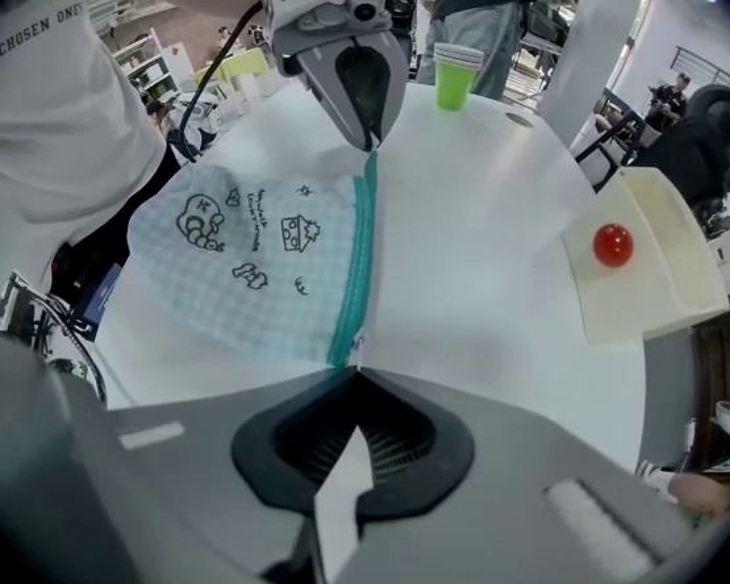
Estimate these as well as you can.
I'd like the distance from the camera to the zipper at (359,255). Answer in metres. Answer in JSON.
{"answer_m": 0.118}

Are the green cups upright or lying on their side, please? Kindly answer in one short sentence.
The green cups are upright.

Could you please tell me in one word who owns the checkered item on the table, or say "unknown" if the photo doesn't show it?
Unknown

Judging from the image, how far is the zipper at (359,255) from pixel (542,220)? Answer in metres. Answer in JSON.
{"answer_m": 0.195}

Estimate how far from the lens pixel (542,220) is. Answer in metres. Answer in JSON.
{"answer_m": 0.154}

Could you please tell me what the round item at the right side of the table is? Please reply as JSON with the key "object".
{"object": "shiny red ball-shaped item"}

